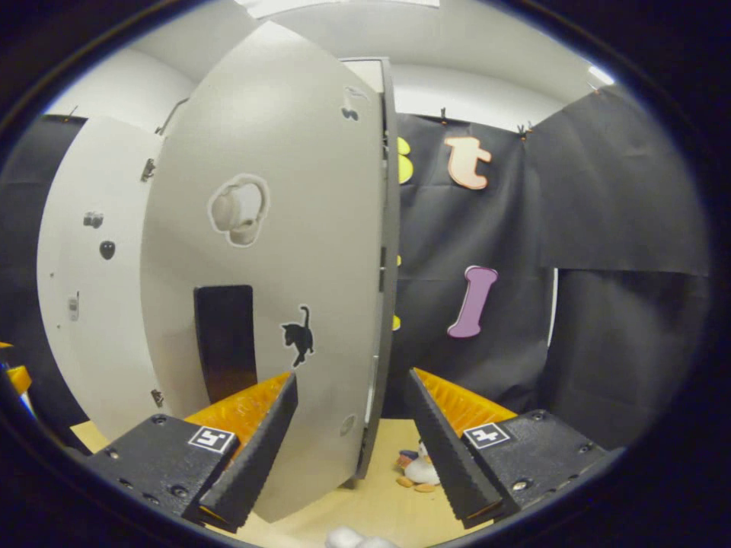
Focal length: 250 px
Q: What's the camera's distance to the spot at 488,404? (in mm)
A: about 89 mm
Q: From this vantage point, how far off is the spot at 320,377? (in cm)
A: about 21.9 cm
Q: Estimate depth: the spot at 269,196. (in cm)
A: about 15.9 cm
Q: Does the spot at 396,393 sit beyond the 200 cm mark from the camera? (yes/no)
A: no
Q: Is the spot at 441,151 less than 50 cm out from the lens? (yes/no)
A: no
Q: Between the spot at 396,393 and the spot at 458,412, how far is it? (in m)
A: about 0.885 m
